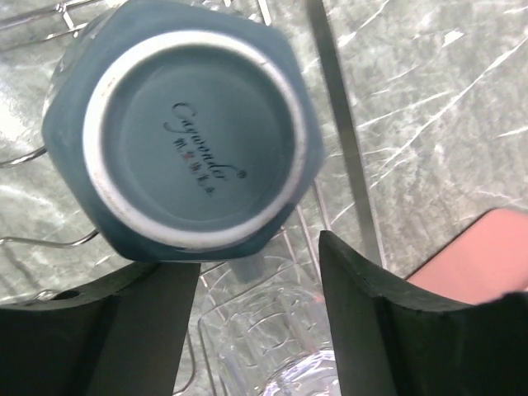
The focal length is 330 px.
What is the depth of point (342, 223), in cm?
26.8
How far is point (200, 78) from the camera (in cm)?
6.6
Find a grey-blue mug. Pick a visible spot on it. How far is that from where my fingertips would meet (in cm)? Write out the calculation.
Where the fingertips would meet: at (258, 236), depth ≈ 14.9 cm
Grey-blue mug: at (182, 134), depth ≈ 6.8 cm
Ahead = object depth − fingertip depth = 6.8 − 14.9 = -8.1 cm
Right of the fingertips ≈ -1.3 cm
Down from the fingertips ≈ -3.1 cm
Distance = √(ahead² + right² + down²) = √((-8.1)² + (-1.3)² + (-3.1)²) = 8.8 cm
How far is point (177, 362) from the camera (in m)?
0.115
